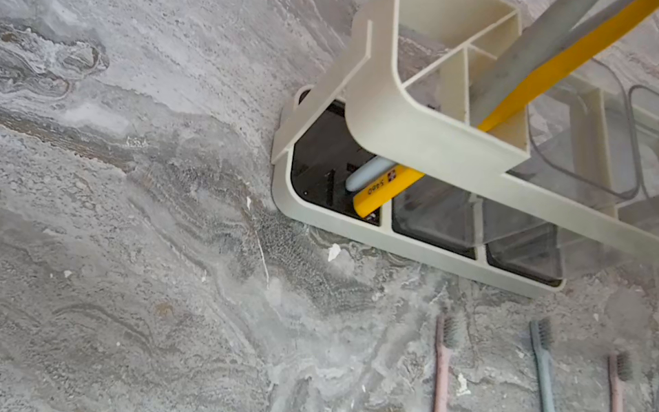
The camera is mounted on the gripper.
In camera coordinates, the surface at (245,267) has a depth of 26.0cm.
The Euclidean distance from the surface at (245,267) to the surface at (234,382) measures 6.1cm.
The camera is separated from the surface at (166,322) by 22.5cm.
